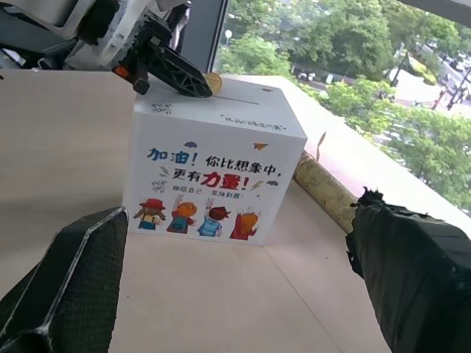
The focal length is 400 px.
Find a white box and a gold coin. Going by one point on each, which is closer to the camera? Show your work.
White box: at (213, 161), depth ~ 39.7 cm
Gold coin: at (213, 79), depth ~ 43.7 cm
Comparison: 39.7 < 43.7
Closer to the camera: white box
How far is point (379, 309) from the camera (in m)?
0.088
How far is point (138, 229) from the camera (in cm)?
43.4
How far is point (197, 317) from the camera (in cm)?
36.5
